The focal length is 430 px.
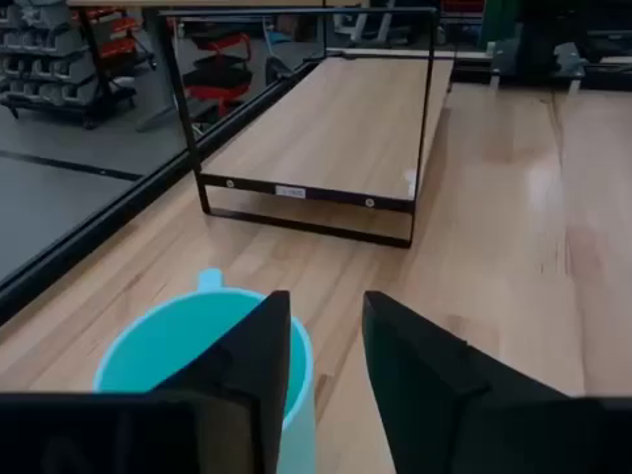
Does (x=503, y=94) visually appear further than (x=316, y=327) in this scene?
Yes

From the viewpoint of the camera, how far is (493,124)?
0.55 metres

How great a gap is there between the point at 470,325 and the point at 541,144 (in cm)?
30.5

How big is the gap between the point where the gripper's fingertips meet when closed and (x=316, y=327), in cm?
19.2

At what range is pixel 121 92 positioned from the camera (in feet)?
9.55

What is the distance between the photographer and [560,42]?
623mm

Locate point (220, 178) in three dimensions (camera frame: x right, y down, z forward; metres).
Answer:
(-0.087, -0.053, 0.386)

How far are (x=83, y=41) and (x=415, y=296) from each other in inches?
122.34

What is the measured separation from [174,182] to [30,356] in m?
0.23

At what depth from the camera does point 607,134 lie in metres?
0.51

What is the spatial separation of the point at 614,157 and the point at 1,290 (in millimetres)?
592

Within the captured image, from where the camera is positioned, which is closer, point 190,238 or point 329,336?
point 329,336

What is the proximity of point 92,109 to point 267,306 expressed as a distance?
3.13 metres

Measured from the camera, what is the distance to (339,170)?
1.241ft

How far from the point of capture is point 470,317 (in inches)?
11.72

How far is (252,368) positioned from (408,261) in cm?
29.4

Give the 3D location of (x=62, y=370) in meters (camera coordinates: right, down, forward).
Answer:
(-0.169, 0.089, 0.273)

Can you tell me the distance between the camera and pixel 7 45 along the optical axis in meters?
2.59

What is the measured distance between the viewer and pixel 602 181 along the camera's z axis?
0.43 metres

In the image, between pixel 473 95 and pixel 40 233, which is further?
pixel 40 233

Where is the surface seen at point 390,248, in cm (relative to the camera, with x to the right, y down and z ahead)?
(6.2, 0.9, 36.2)

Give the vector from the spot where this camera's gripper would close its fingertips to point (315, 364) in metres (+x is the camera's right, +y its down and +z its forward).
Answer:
(-0.005, 0.061, 0.162)

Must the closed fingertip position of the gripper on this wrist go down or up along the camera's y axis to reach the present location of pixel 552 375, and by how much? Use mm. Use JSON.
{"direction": "down", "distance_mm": 63}

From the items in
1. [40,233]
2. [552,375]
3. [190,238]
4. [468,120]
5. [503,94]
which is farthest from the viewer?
[40,233]

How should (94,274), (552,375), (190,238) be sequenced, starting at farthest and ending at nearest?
(190,238), (94,274), (552,375)

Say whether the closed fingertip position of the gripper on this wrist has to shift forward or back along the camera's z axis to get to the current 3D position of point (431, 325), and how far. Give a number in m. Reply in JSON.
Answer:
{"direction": "back", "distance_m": 0.026}

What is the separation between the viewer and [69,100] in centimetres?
265.0
